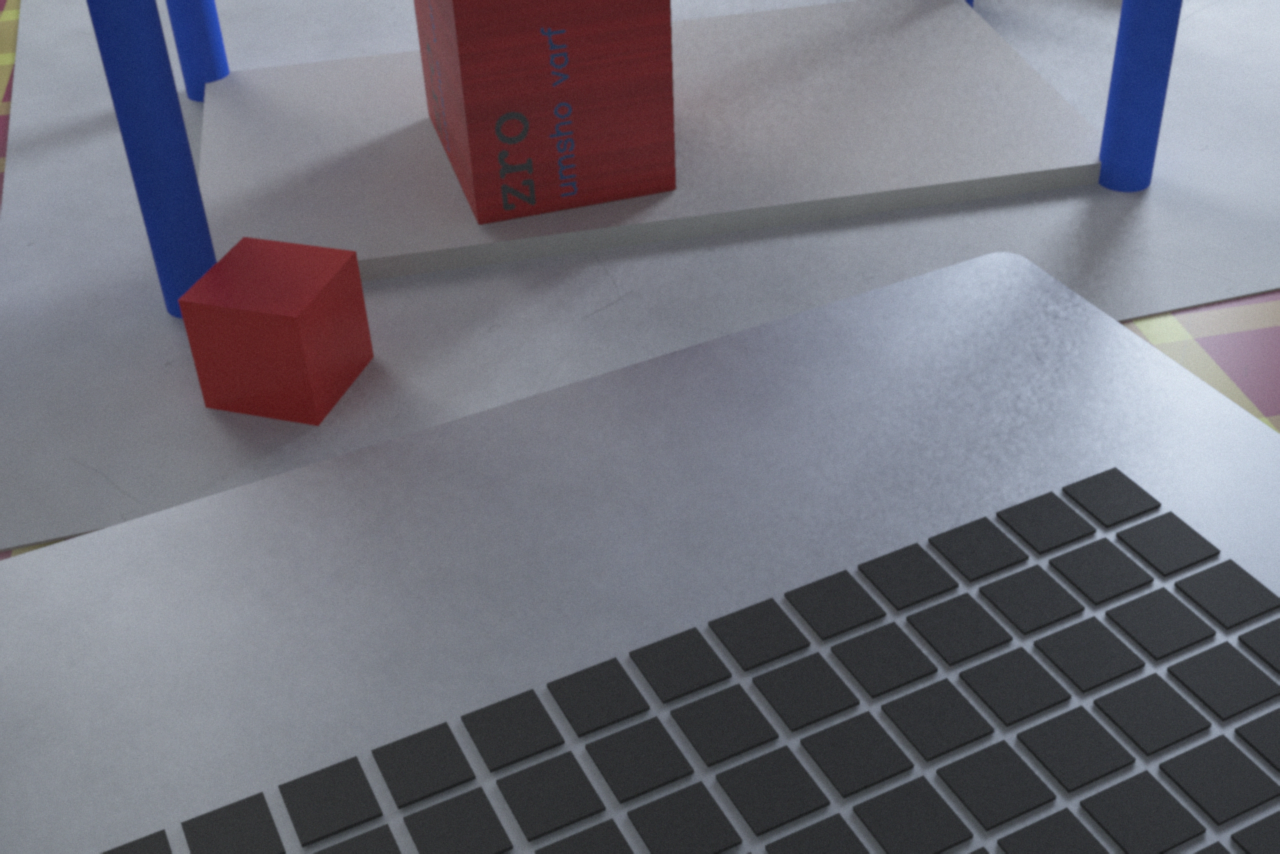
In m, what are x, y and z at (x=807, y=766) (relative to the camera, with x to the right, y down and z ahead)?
(0.033, 0.066, 0.299)

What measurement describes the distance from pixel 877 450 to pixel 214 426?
17.9 cm

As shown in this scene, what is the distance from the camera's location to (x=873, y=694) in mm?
312

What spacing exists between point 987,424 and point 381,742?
17.1cm

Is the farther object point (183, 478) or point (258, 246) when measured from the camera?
point (258, 246)

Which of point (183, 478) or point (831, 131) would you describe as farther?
point (831, 131)

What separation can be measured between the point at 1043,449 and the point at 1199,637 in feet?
0.229

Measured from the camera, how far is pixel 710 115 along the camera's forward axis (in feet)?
1.795

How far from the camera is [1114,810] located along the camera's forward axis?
0.286 metres

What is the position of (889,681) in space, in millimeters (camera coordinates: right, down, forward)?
(51, 52, 315)

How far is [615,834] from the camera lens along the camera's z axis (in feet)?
0.938

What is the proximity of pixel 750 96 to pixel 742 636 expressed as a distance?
0.935 ft

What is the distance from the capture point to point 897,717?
0.307 m

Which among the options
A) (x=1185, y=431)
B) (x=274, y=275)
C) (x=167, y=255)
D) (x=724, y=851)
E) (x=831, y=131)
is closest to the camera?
(x=724, y=851)

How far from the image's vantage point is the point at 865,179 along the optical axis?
19.82 inches

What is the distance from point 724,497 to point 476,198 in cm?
16.2

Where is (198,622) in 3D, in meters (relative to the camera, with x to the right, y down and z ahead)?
(-0.097, 0.043, 0.338)

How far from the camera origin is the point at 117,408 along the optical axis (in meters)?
0.427

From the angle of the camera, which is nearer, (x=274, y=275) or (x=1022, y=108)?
(x=274, y=275)

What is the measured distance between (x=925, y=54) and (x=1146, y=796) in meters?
0.362

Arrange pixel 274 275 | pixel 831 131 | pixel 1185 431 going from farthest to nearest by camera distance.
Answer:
pixel 831 131 → pixel 274 275 → pixel 1185 431

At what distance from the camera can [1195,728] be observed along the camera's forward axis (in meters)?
0.301

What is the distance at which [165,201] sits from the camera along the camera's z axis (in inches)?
17.35
